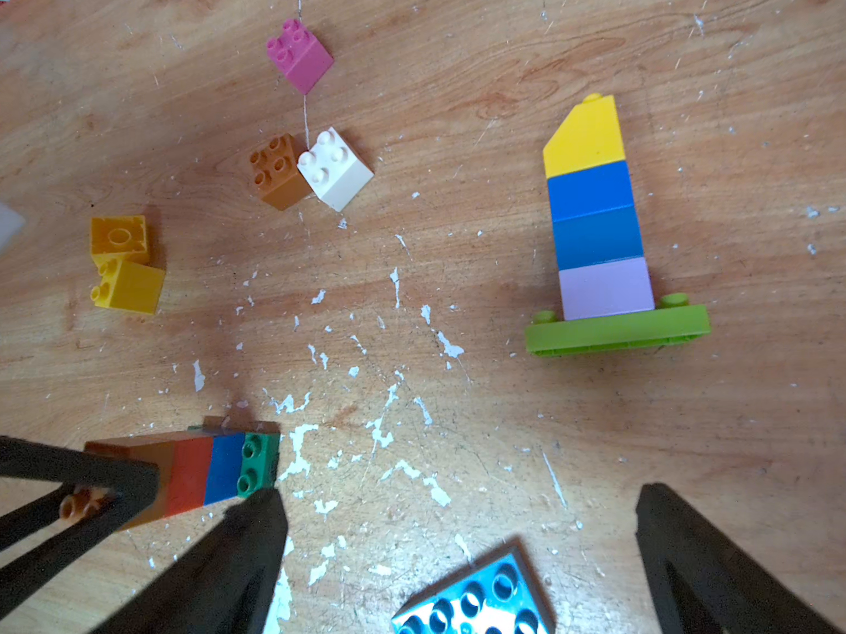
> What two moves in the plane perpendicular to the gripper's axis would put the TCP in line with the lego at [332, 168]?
left 76 mm / up 51 mm
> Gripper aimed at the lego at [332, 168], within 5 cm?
no
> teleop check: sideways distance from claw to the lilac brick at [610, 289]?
right 56 mm
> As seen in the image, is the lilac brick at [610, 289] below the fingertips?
no
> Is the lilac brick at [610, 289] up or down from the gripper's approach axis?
up
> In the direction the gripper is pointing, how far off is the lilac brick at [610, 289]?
roughly 66 mm
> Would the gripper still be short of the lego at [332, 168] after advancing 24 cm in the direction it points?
no
